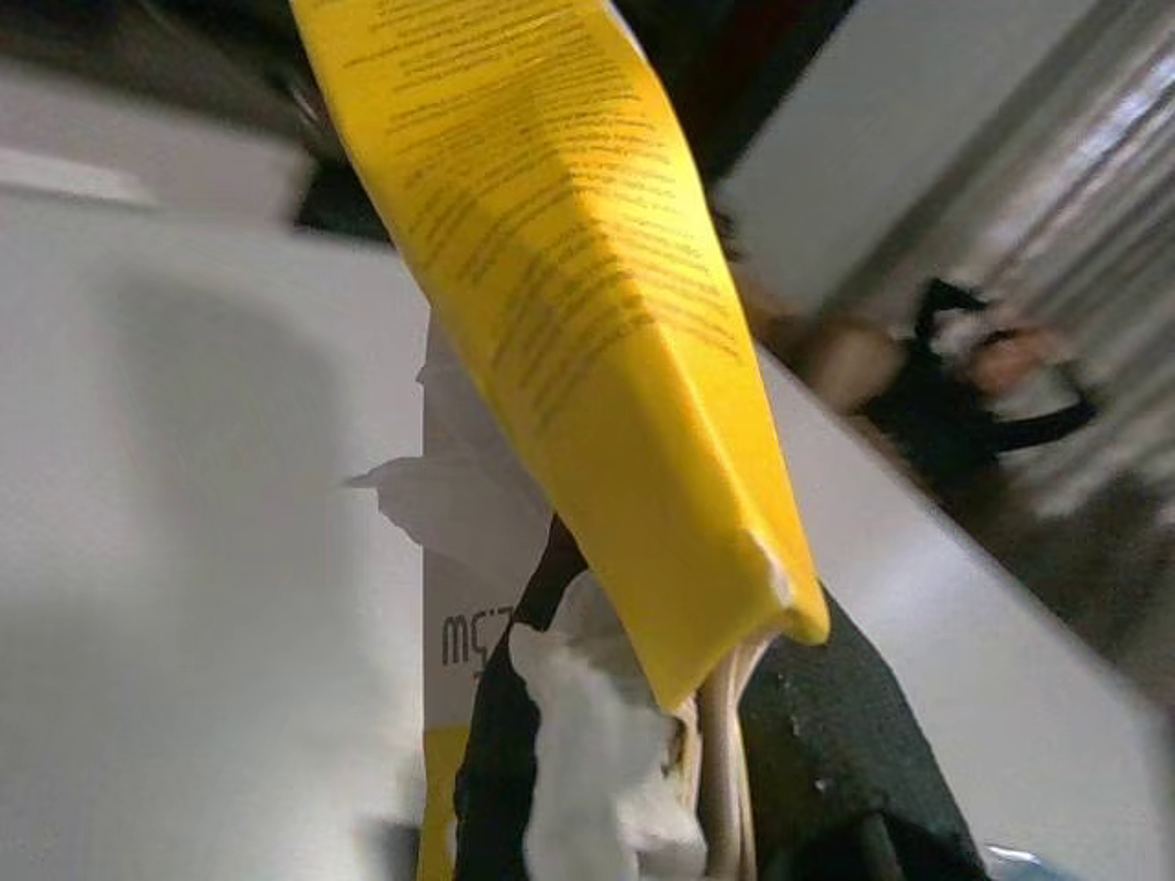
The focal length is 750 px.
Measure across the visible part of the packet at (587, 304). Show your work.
Real size ≈ 2.8 cm
Edge pixels: (468, 368), (716, 236)
Size in the image = √((716 - 468)² + (368 - 236)²) = 281 px
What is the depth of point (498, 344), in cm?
7.0
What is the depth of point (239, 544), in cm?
28.5
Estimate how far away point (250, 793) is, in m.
0.224
